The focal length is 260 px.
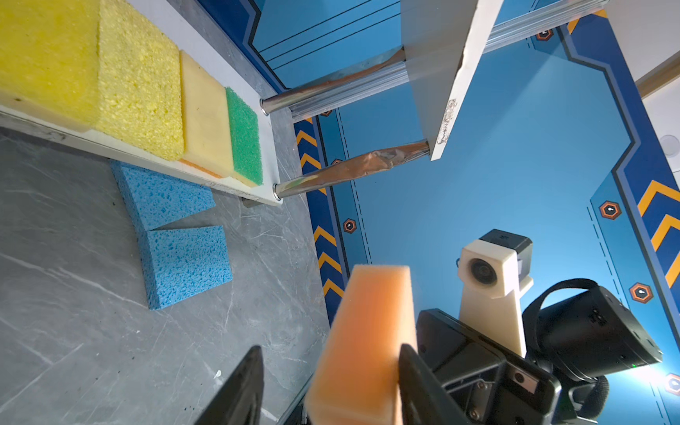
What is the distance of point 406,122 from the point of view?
2.804 ft

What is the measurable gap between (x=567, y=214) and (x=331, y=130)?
0.724 m

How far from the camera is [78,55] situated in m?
0.171

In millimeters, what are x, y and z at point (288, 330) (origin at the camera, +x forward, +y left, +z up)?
(536, 107, -225)

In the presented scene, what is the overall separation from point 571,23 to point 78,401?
121.8 centimetres

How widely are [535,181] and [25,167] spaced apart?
968 mm

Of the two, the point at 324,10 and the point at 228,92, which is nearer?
the point at 228,92

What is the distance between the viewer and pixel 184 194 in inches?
12.86

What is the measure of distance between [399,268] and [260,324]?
388mm

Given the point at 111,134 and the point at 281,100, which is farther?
the point at 281,100

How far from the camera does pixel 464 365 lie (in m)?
0.186

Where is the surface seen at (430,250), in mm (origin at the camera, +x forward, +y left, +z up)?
(802, -271, -108)

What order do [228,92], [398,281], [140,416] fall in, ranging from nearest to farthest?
[398,281] < [140,416] < [228,92]

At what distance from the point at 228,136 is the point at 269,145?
165 millimetres

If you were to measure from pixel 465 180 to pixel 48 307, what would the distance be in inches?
33.95

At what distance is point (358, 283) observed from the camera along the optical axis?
126 mm

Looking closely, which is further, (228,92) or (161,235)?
(228,92)

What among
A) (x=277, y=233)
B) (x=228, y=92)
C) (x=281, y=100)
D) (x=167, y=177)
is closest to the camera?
(x=167, y=177)

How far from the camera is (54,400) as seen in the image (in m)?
0.186

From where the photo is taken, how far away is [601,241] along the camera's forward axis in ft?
2.313

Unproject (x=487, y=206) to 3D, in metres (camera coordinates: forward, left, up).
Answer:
(0.777, -0.426, 0.015)

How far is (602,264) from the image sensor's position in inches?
27.54

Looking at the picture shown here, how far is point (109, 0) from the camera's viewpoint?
0.683ft
